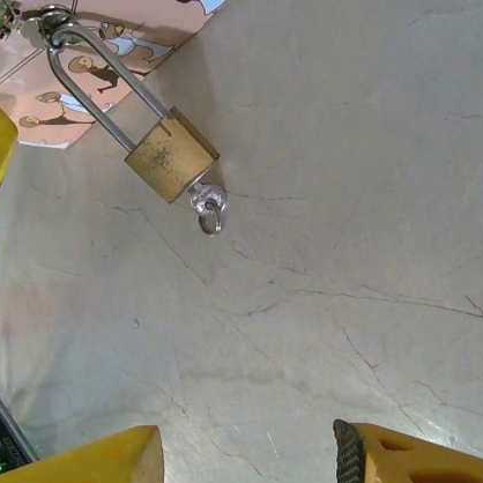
Should the robot shift its gripper right or left to close the space between the gripper and the key at pixel x=212, y=212?
left
Would the gripper's fingertips be past the padlock at pixel x=171, y=153 after a 230 millimeters push forward?
yes
Determine whether the gripper lies to the right or left of the padlock at pixel x=171, y=153 in image coordinates.
right
fingertips short of the key at pixel x=212, y=212 after moving the gripper 66 millimeters forward?
yes
